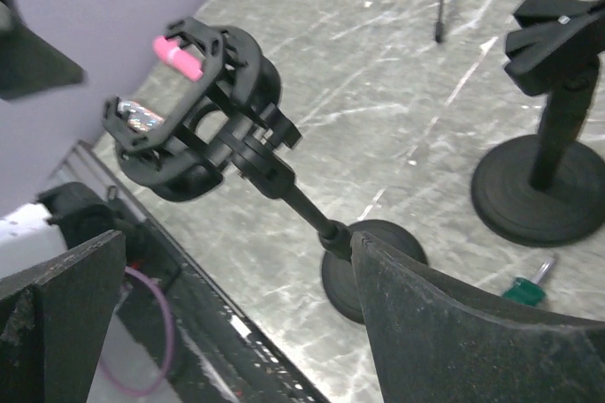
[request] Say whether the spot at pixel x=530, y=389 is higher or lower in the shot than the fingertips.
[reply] The spot at pixel x=530, y=389 is lower in the shot.
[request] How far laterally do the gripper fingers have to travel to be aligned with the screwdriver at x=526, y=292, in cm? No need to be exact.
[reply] That's 23 centimetres to the right.
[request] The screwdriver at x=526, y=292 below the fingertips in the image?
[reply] Yes.
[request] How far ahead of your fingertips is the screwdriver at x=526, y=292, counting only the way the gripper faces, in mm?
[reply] The screwdriver at x=526, y=292: 56 millimetres.
